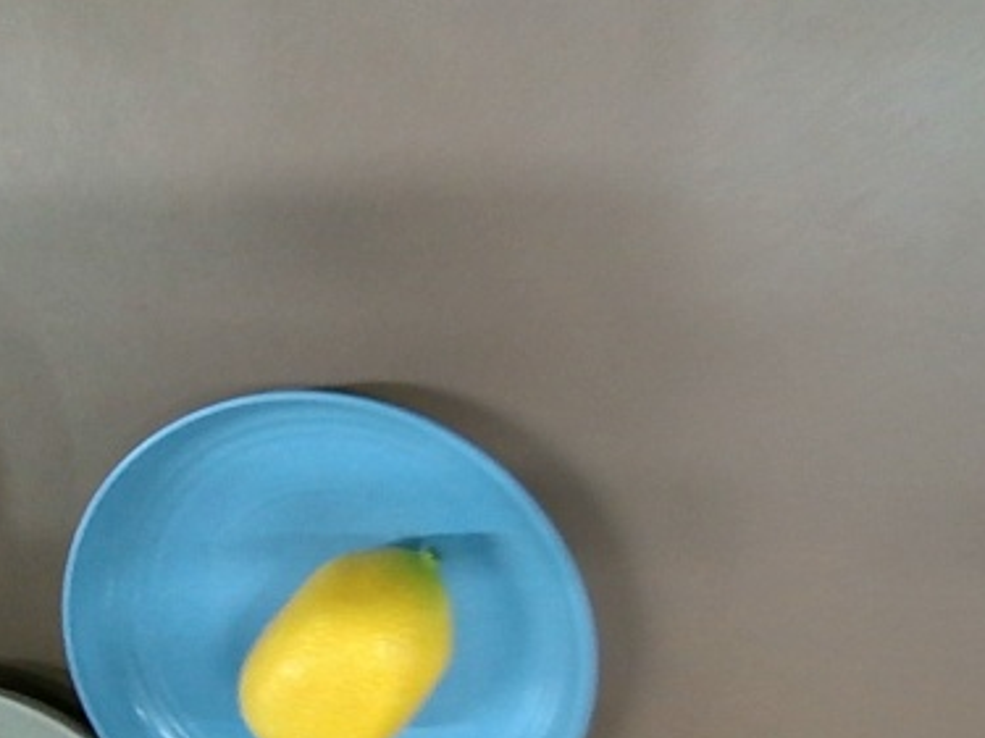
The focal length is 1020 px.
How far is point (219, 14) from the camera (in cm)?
33.3
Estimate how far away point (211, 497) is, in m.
0.37
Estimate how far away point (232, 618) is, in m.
0.39
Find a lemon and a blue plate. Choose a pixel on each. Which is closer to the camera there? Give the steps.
Lemon: at (348, 660), depth ≈ 33.1 cm
Blue plate: at (208, 526), depth ≈ 37.8 cm
Compare the depths: 33.1 < 37.8
Closer to the camera: lemon
